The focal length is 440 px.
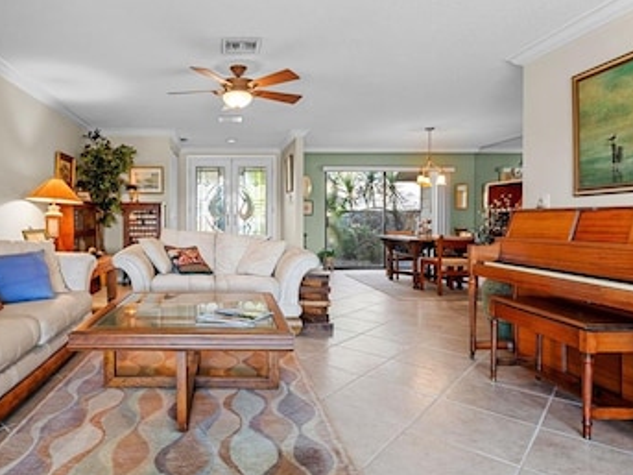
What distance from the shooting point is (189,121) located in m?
5.91

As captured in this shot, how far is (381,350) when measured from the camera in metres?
3.71

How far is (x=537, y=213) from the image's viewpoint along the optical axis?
359cm

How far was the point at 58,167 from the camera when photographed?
4.78m

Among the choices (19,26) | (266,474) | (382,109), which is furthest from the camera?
(382,109)

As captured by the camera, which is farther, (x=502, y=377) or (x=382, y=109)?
(x=382, y=109)

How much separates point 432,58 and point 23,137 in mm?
3961

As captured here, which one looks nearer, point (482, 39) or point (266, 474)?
point (266, 474)

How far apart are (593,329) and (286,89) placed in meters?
3.55

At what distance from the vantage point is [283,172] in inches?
323

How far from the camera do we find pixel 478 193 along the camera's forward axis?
32.1ft

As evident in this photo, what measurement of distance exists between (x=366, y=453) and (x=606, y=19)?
3.17 metres

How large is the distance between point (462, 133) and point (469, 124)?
2.47 ft

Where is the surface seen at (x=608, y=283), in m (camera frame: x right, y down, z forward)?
(1.37, 0.22, 2.55)

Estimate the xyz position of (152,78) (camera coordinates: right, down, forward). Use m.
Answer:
(-1.63, -1.56, 4.04)

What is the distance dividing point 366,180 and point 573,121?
19.5ft

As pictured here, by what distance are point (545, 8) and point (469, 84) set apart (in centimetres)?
175

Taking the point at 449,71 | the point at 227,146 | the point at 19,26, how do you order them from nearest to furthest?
the point at 19,26, the point at 449,71, the point at 227,146

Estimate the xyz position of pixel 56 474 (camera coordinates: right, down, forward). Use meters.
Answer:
(-1.05, 0.95, 1.62)

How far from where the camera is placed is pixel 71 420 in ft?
6.72

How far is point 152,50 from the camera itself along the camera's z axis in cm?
337

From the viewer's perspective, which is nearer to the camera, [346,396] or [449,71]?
[346,396]

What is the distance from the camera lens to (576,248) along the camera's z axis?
2878 mm
